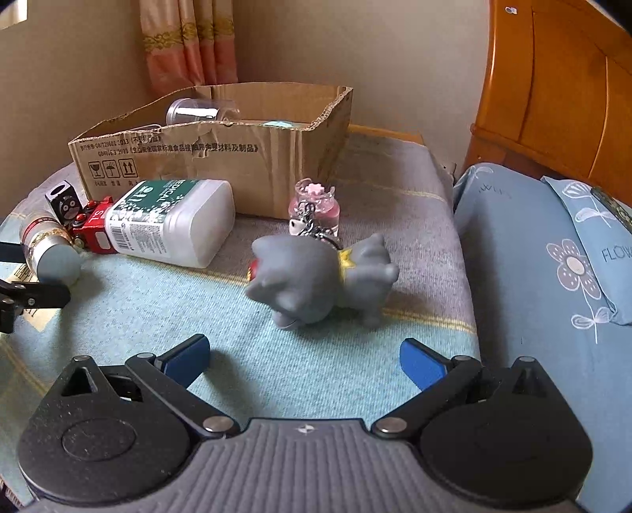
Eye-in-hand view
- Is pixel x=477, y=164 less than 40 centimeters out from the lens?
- No
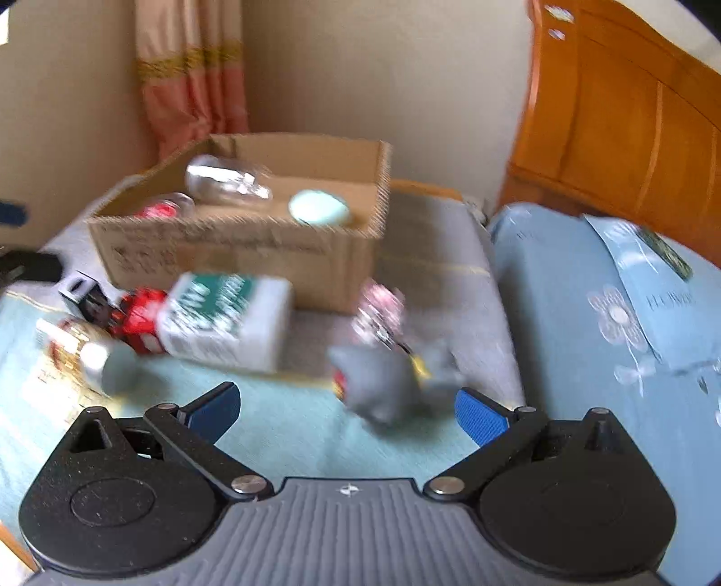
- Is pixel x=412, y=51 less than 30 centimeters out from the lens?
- No
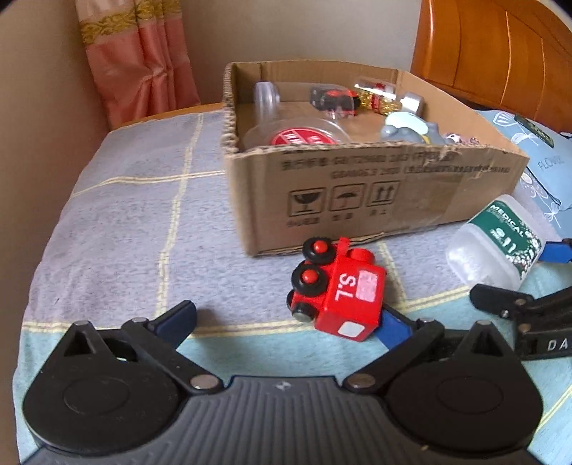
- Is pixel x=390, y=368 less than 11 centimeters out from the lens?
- Yes
